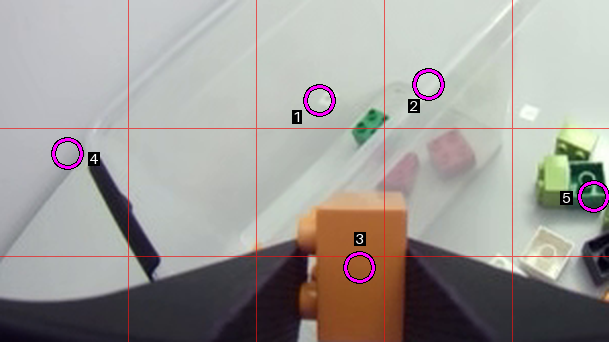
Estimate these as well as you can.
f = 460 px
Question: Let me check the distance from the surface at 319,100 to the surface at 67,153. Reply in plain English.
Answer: I'd say 387 mm.

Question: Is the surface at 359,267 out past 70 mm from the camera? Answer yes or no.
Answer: Yes.

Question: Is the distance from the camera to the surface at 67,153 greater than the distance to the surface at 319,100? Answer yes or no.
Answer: Yes.

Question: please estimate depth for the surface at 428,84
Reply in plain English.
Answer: Looks like 223 mm.

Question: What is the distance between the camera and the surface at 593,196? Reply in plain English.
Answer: About 300 mm from the camera.

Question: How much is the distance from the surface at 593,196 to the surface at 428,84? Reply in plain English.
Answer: About 186 mm, straight-line.

